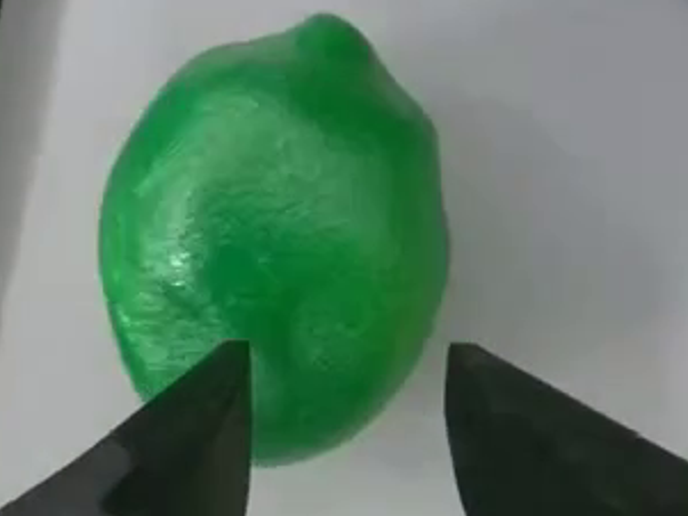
The 3D distance between the green lime at (275, 238) and the surface at (122, 165) comes to 32 mm.
The depth at the green lime at (275, 238) is 120 mm.
The range from the camera to the surface at (540, 439) is 77 mm.
Seen from the camera, the surface at (122, 165) lies at a depth of 128 mm.
Taking depth into account, the surface at (506, 293) and the surface at (312, 206) are 70 mm apart.
